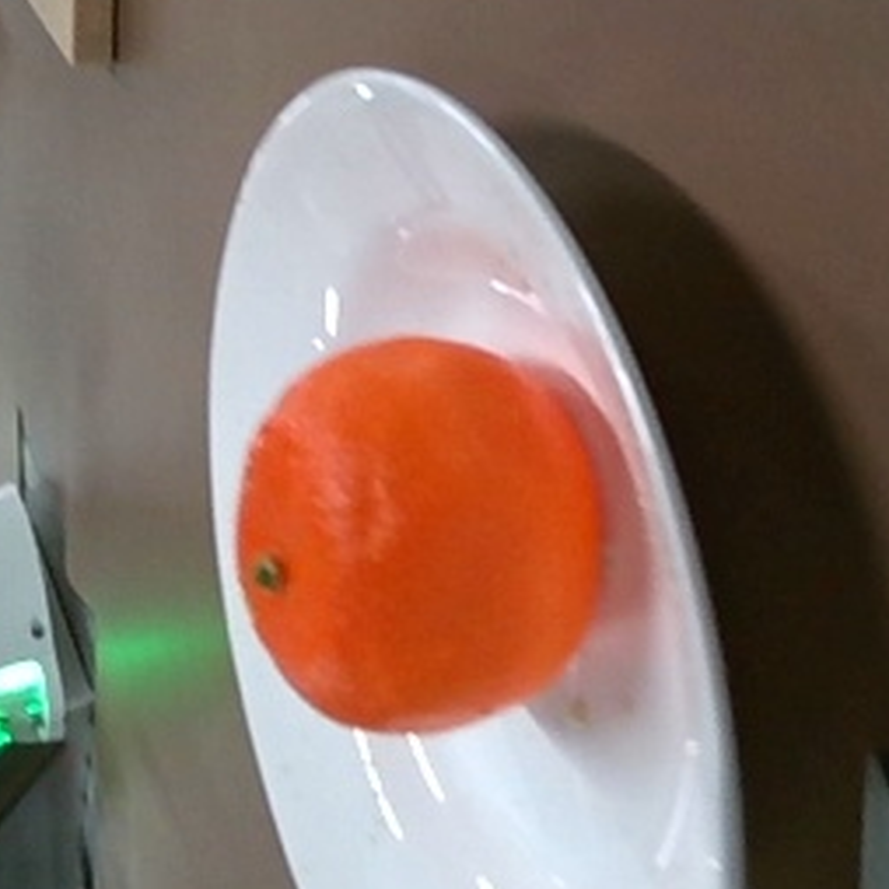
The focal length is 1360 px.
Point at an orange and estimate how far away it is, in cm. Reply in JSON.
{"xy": [418, 512], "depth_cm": 22.0}
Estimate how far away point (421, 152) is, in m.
0.25
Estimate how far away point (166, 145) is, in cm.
48.8
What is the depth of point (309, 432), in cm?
23.1
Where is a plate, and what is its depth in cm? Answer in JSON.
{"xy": [519, 880], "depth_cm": 28.2}
